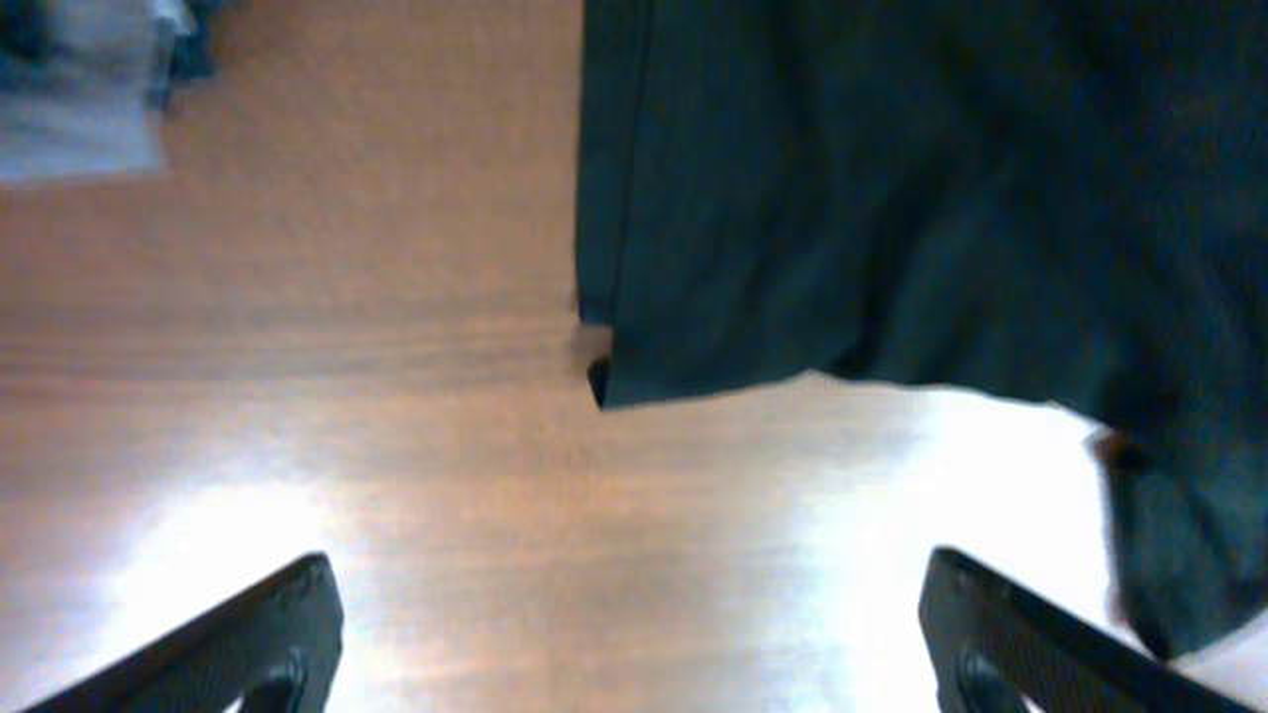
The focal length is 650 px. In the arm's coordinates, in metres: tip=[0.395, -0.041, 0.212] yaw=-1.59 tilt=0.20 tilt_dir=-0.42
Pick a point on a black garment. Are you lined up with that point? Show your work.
Black garment: at (926, 191)
Spot straight below the gripper: (597, 305)
Offset right in the picture: about 0.150 m
Offset up in the picture: about 0.054 m
Picture right, in the arm's axes = (cos(yaw), sin(yaw)) = (cos(-1.59), sin(-1.59)) = (-0.019, -1.000)
Picture up, in the arm's axes = (-sin(yaw), cos(yaw)) = (1.000, -0.019)
Move = offset right * picture right + offset up * picture up = 0.150 * (-0.019, -1.000) + 0.054 * (1.000, -0.019) = (0.051, -0.151) m
Goal = tip + move = (0.395, -0.041) + (0.051, -0.151) = (0.446, -0.192) m
Distance to move = sqrt(0.051^2 + (-0.151)^2) = 0.159 m
Lined up (within 0.02 m)? 0.159 >= 0.02, so no
